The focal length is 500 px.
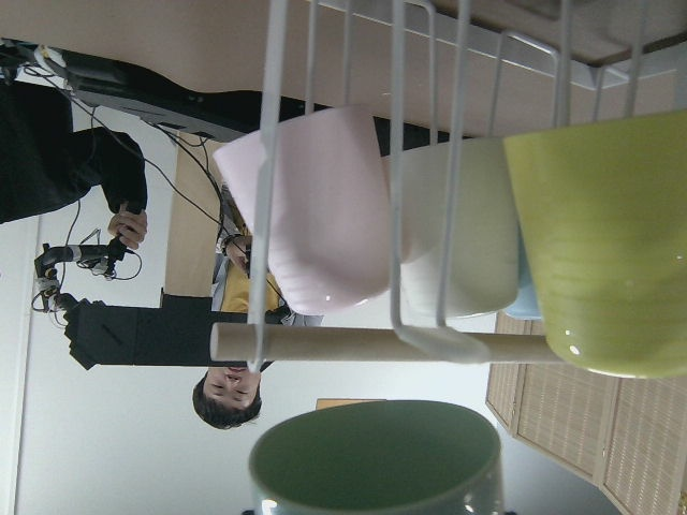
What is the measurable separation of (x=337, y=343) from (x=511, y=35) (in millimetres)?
209

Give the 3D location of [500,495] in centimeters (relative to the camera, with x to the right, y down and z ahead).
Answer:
(4.1, 6.2, 13.1)

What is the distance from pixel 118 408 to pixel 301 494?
2.539 m

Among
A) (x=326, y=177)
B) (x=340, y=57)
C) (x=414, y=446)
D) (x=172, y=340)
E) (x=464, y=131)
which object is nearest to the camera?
(x=414, y=446)

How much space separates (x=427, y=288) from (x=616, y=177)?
118 mm

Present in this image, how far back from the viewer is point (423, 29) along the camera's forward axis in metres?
0.271

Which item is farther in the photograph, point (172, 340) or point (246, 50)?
point (172, 340)

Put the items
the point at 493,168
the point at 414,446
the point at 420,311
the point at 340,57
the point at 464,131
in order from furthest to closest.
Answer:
the point at 464,131, the point at 340,57, the point at 420,311, the point at 493,168, the point at 414,446

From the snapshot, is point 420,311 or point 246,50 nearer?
point 420,311

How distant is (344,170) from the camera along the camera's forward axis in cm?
21.5

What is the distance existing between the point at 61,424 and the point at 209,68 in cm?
241.8

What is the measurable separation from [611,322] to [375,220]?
0.103 meters

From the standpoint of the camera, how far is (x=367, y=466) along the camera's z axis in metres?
0.170

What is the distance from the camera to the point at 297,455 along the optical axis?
0.164m

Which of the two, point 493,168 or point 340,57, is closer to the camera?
point 493,168

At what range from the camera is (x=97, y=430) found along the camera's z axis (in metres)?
2.361

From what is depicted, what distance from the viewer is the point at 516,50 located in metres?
0.294

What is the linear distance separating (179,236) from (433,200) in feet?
2.988

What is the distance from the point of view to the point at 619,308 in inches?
6.24

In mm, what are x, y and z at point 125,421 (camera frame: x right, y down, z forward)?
(-1053, 773, 2397)

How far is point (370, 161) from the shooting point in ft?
0.733

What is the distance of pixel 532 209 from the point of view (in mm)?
173

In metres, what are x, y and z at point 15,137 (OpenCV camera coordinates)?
(-0.852, -0.318, 1.289)
